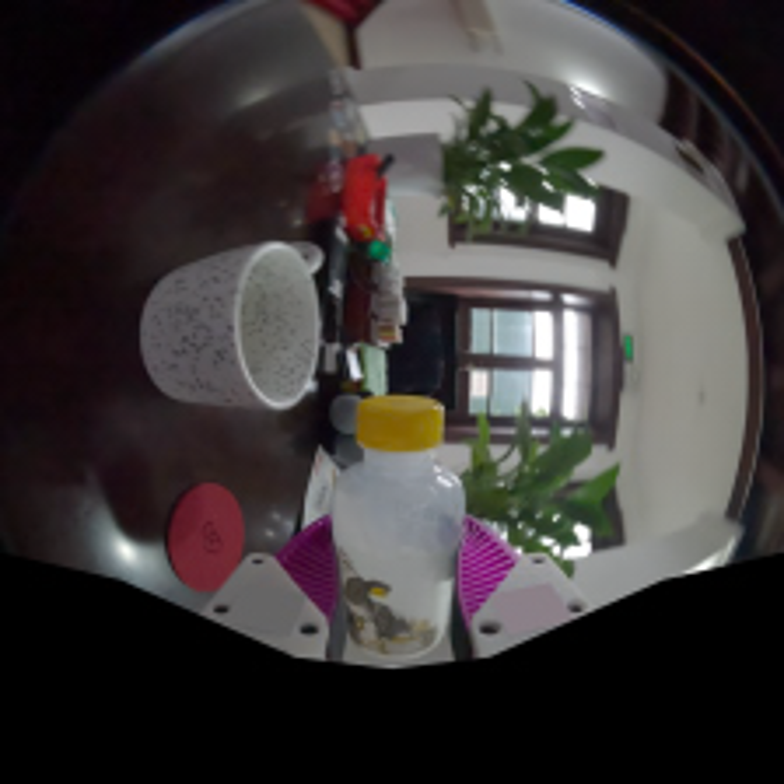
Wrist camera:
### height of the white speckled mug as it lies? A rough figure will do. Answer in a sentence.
It stands 0.08m high.

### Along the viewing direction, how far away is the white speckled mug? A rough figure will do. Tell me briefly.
0.11m.

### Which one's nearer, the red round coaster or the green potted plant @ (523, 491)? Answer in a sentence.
The red round coaster sits closer.

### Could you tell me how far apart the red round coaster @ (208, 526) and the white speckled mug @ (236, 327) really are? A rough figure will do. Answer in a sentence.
It's about 0.16m.

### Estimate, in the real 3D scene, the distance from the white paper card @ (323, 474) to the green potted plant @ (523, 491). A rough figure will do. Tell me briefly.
~0.40m

